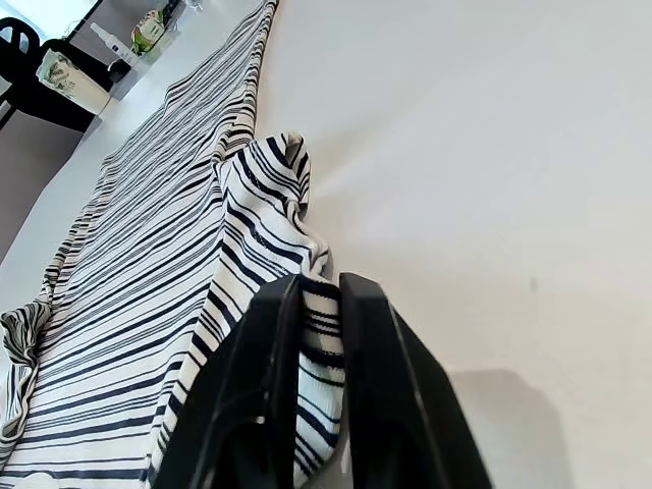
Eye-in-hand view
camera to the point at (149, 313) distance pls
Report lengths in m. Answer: approximately 0.188m
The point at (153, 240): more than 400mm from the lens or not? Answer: nope
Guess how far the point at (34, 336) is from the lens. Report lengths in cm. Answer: approximately 27.6cm
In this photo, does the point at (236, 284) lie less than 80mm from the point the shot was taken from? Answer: nope
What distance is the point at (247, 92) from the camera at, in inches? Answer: approximately 9.7in
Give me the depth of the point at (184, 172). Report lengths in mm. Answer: approximately 261mm
